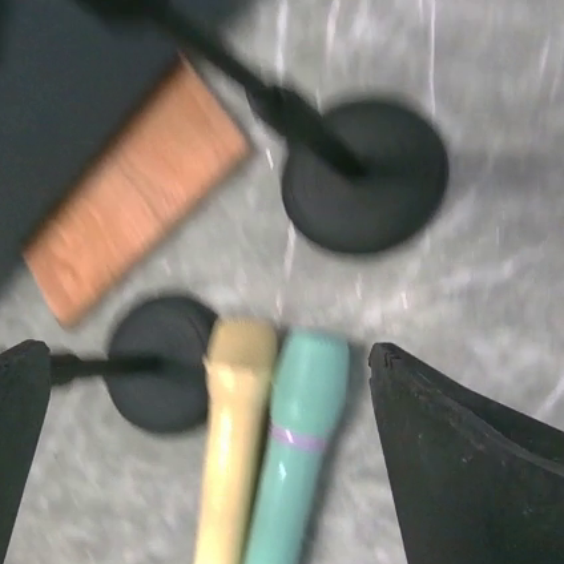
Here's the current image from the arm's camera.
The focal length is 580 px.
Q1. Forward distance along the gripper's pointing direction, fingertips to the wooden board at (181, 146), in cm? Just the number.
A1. 28

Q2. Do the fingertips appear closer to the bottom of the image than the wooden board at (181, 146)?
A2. yes

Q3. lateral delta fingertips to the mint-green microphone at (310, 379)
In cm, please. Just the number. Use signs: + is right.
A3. 5

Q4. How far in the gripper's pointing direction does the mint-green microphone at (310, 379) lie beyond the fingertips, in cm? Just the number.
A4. 10

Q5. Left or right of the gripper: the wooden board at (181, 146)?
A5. left

